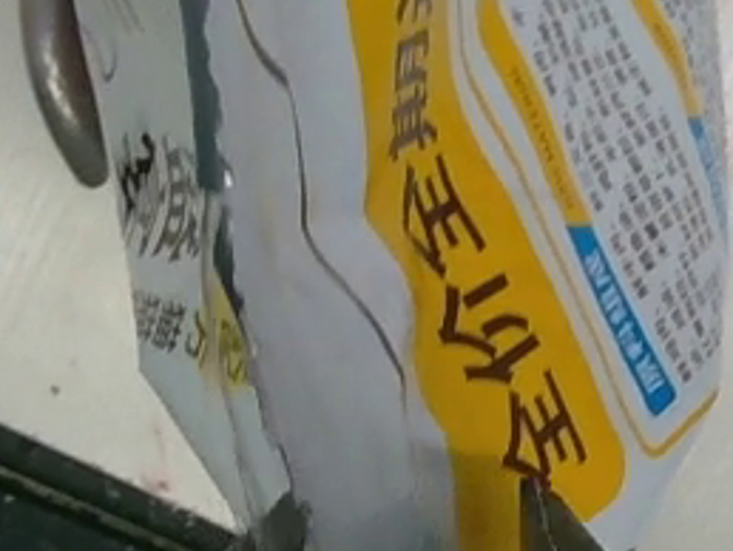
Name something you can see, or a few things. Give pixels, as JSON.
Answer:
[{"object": "bag", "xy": [518, 52]}]

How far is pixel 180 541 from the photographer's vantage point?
0.42m

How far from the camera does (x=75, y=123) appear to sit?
35.1 cm

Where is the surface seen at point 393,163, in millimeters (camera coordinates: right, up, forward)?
(4, 14, 142)

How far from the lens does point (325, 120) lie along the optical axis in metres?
0.13

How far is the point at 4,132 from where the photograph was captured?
39.7 cm

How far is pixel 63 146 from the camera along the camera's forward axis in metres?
0.35

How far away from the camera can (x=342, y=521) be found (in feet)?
0.44

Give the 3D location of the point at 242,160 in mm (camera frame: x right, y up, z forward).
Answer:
(-13, 12, 123)

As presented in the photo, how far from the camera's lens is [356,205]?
0.13 meters

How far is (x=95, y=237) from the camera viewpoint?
0.40m
